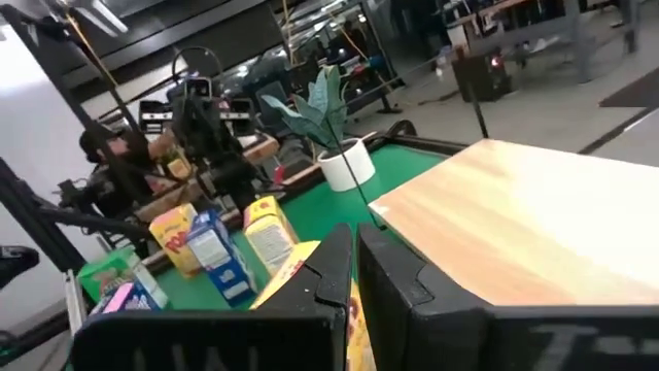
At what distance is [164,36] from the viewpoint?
4614 millimetres

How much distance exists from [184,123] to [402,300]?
0.545 metres

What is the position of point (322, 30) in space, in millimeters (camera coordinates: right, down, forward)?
(-66, -2161, 4725)

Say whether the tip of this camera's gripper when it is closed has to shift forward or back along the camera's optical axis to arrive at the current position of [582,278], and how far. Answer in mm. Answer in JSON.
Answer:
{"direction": "forward", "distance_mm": 106}

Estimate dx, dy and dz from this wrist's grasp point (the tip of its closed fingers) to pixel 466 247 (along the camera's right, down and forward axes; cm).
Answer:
(11.0, 3.6, 18.1)

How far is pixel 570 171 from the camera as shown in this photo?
31.6cm

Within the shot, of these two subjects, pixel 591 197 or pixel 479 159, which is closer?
pixel 591 197

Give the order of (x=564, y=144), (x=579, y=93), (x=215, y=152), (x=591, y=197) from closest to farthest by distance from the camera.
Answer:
(x=591, y=197)
(x=215, y=152)
(x=564, y=144)
(x=579, y=93)

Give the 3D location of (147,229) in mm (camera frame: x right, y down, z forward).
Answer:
(-389, 97, 727)

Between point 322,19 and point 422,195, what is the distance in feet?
16.019

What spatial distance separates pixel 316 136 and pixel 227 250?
295 millimetres

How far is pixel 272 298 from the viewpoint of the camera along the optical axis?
0.064 m

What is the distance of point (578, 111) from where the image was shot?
2.407 meters

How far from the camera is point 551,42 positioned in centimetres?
318.8

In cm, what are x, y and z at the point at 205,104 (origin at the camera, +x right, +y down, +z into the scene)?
(-19.5, -12.8, 53.9)

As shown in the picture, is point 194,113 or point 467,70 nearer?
point 194,113

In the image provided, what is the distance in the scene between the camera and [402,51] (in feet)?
16.091

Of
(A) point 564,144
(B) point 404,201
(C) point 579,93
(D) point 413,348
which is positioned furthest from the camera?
(C) point 579,93

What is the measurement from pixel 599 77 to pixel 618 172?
327.4cm

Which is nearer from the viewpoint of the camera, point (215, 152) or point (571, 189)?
point (571, 189)

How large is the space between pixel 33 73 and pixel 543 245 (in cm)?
419.8

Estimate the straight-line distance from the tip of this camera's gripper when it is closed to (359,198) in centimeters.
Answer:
49.7

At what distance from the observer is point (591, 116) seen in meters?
2.243

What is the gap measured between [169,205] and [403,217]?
1735mm

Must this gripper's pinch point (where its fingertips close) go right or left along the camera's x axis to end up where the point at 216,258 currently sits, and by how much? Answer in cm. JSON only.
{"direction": "left", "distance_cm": 15.6}

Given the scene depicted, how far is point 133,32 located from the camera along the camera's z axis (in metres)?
4.549

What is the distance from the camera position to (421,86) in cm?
517.2
